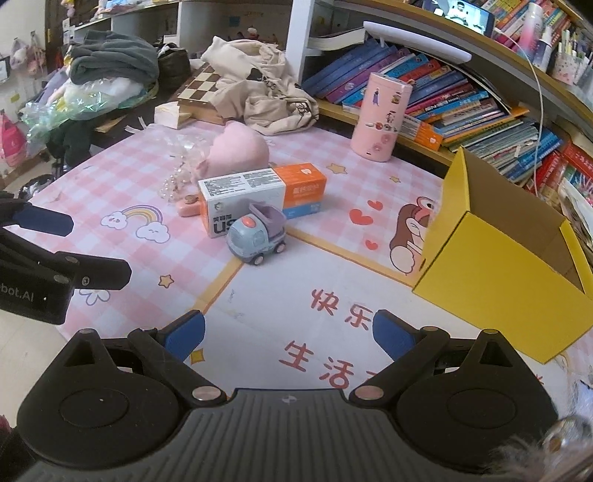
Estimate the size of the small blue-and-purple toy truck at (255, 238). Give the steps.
Real size ~ 6.6 cm
Edges: (239, 258), (279, 210)
Apparent size = sqrt((279 - 239)**2 + (258 - 210)**2) = 62 px
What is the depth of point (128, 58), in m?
0.410
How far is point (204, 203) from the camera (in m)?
0.275
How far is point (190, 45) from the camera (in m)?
0.664
